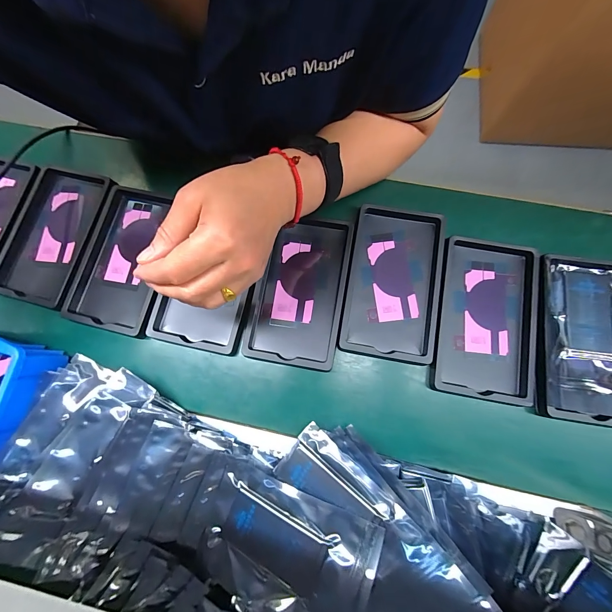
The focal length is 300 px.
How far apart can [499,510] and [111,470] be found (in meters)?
0.338

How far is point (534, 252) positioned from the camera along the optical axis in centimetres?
30.6

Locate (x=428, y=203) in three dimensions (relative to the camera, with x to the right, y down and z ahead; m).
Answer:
(0.136, -0.113, 0.333)

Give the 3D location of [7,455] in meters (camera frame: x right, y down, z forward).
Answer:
(-0.257, 0.129, 0.258)

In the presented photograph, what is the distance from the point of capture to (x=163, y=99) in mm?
230

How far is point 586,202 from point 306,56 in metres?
1.118

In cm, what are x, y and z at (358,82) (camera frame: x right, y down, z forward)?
(4.3, -18.2, 24.6)

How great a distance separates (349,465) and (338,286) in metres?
0.171

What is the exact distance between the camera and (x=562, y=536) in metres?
0.250

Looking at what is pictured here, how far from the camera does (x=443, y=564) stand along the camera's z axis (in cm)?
21.8

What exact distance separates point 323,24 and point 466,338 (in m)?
0.287

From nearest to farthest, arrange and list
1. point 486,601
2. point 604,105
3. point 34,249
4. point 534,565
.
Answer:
1. point 486,601
2. point 534,565
3. point 34,249
4. point 604,105

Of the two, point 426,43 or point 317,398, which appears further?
point 317,398

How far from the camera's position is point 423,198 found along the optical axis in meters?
0.339

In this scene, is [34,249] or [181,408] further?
[34,249]

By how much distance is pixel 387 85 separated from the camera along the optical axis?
0.249 m

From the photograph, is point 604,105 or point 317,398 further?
point 604,105

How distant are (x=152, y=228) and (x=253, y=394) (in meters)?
0.221

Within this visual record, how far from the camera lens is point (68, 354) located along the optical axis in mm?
319

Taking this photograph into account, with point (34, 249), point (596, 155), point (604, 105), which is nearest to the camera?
point (34, 249)

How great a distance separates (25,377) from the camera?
266 mm

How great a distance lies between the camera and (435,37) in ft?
0.691

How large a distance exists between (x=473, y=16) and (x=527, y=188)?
3.678 feet
